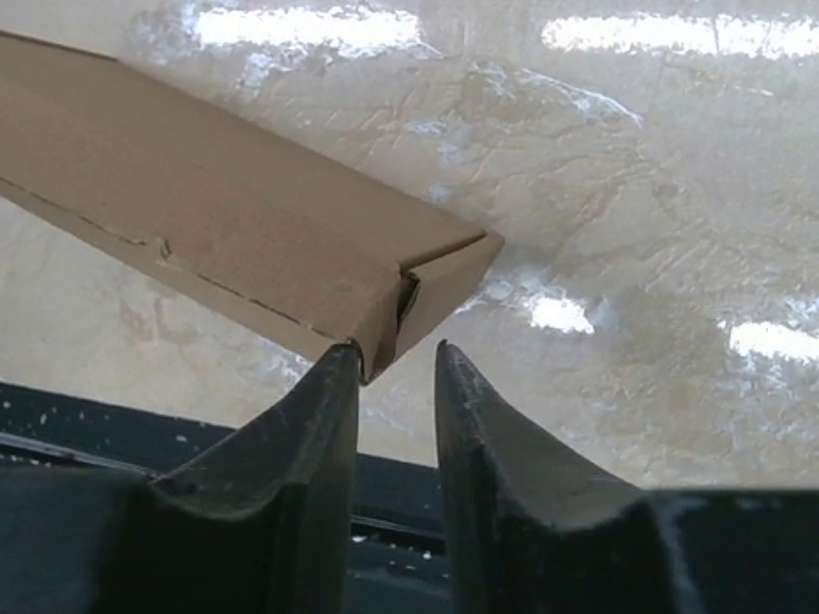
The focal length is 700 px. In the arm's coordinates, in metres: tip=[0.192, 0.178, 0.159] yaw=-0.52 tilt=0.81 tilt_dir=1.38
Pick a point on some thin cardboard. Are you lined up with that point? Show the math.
Thin cardboard: at (283, 239)
Where the gripper would land if lowered vertically: (512, 279)
Error right in the image ≈ -0.032 m
Error up in the image ≈ 0.024 m
Image right, in the arm's axes = (cos(yaw), sin(yaw)) = (cos(-0.52), sin(-0.52)) = (0.868, -0.497)
Image up, in the arm's axes = (-sin(yaw), cos(yaw)) = (0.497, 0.868)
Move = error right × image right + error up × image up = -0.032 × (0.868, -0.497) + 0.024 × (0.497, 0.868) = (-0.016, 0.037) m
Goal = tip + move = (0.192, 0.178) + (-0.016, 0.037) = (0.176, 0.215) m
Distance to move = √((-0.016)² + 0.037²) = 0.040 m
Lined up (within 0.02 m)? 0.040 ≥ 0.02, so no
